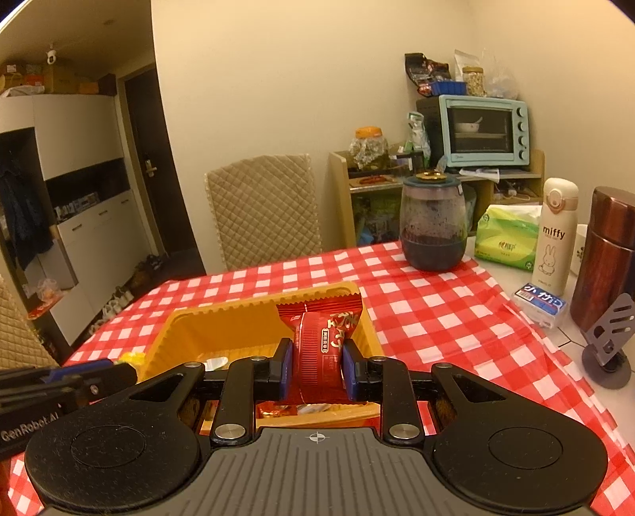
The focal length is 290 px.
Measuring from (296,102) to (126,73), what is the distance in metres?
2.44

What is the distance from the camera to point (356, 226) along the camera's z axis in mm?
1178

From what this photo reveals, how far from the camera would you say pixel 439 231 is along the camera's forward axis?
0.46 meters

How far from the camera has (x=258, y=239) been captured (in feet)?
3.90

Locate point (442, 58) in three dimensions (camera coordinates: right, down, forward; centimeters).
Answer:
(61.4, -105.6, 107.0)

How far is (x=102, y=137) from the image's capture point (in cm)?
206.6

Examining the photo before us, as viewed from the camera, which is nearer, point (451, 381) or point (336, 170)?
point (451, 381)

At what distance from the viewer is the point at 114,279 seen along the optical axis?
2226mm

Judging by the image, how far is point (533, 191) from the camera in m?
1.03

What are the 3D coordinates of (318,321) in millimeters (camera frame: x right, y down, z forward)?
(1, 23, 140)

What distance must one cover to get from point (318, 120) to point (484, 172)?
75.1 centimetres

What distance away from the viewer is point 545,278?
0.37 metres

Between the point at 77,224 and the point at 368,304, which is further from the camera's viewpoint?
the point at 77,224

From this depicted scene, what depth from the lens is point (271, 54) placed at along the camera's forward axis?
3.497 feet

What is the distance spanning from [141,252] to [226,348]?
9.557 feet

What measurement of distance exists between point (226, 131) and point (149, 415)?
139.4 centimetres

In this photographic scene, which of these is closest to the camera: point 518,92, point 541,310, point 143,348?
point 541,310

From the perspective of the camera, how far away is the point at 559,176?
33.91 inches

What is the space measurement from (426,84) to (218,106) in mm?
931

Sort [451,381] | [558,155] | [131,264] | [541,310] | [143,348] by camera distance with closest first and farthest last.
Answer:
[451,381]
[541,310]
[143,348]
[558,155]
[131,264]

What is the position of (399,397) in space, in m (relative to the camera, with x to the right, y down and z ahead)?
(0.021, 0.033, 0.071)

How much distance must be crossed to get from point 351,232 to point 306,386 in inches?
40.32

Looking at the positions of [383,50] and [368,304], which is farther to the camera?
[383,50]
